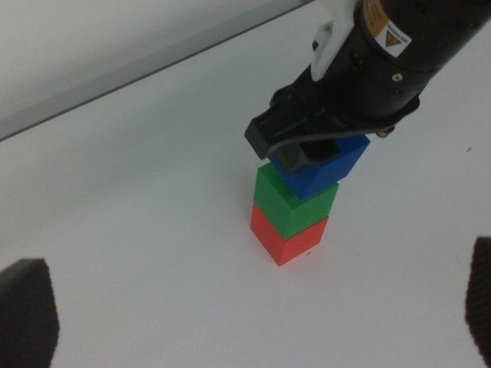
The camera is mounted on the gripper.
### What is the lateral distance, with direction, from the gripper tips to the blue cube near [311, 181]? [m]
Close to 0.051 m to the right.

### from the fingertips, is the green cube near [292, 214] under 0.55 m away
yep

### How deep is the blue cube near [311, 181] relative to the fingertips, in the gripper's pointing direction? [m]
0.255 m.

